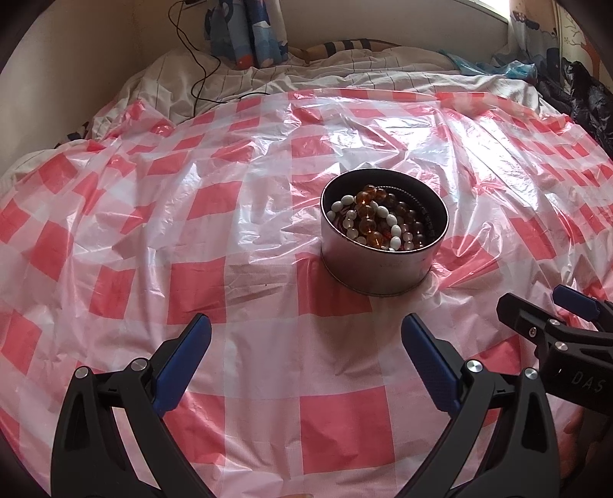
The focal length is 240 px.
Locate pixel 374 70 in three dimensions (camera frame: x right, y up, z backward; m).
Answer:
(0.208, 0.534, -0.534)

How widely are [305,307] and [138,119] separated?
0.537 metres

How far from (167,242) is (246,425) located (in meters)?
0.176

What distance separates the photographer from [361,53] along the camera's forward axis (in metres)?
0.587

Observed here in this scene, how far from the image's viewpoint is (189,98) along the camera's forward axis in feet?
1.614

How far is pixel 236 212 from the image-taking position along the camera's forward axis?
8.66 inches

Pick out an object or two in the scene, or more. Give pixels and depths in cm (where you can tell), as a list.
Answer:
- blue patterned curtain (245, 30)
- red-and-white checked plastic sheet (230, 214): 21.9 cm
- black cable (204, 74)
- round metal tin (377, 269): 14.6 cm

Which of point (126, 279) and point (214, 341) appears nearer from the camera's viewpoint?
point (214, 341)

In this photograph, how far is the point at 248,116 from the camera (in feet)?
1.315

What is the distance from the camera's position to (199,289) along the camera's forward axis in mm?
175

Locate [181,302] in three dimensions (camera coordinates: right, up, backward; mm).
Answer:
(-101, -43, -172)

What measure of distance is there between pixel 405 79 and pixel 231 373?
0.689 metres

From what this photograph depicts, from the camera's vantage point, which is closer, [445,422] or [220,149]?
[445,422]

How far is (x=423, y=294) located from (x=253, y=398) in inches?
5.54

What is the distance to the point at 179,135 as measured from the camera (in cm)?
41.8

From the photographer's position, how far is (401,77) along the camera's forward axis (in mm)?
459

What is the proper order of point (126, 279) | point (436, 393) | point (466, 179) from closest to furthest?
point (436, 393), point (126, 279), point (466, 179)

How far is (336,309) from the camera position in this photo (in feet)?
0.532
